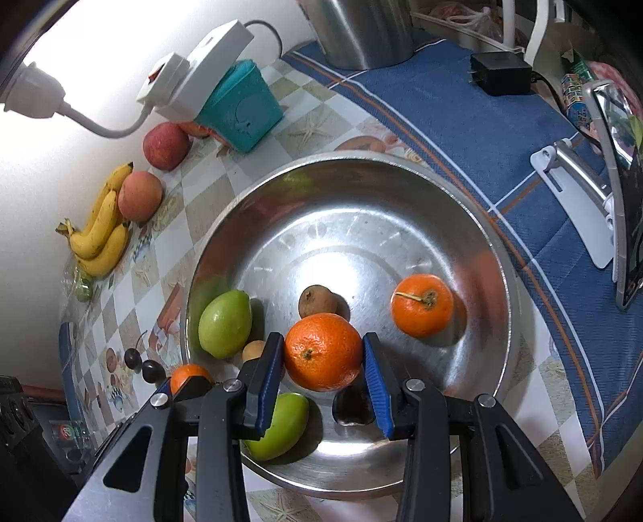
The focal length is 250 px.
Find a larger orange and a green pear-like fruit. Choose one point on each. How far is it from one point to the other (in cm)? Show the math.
Larger orange: pixel (322, 354), depth ~ 10.4 cm
Green pear-like fruit: pixel (226, 319), depth ~ 16.4 cm
Gap across the image ~ 6.8 cm
Depth gap = 16.4 - 10.4 = 6.0 cm
Distance = sqrt(gap across the image**2 + depth gap**2) = sqrt(6.8**2 + 6.0**2) = 9.1 cm
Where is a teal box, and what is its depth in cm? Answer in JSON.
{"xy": [242, 109], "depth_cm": 19.4}
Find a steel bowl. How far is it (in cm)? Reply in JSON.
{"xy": [351, 223], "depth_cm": 17.8}
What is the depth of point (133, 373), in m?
0.242
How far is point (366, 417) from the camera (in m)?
0.128
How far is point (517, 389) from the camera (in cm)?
11.2
